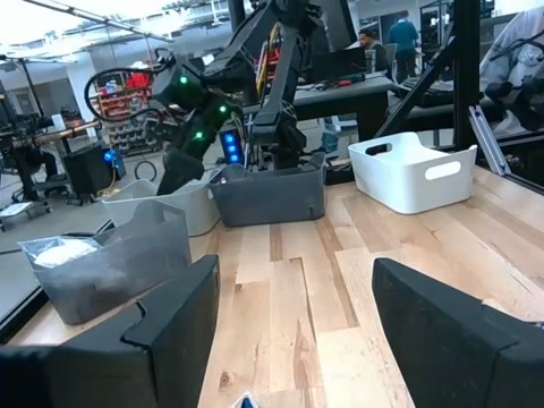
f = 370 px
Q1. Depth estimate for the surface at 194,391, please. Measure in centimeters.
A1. 8.1 cm from the camera.

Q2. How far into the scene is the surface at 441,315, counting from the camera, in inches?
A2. About 2.9 in.

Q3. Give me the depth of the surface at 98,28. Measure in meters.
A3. 3.634 m or so.

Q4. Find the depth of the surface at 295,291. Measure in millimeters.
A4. The camera is 345 mm from the surface at 295,291.

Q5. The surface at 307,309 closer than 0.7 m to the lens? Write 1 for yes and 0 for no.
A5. 1

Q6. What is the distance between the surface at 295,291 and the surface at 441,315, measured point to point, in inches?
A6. I get 11.0 in.

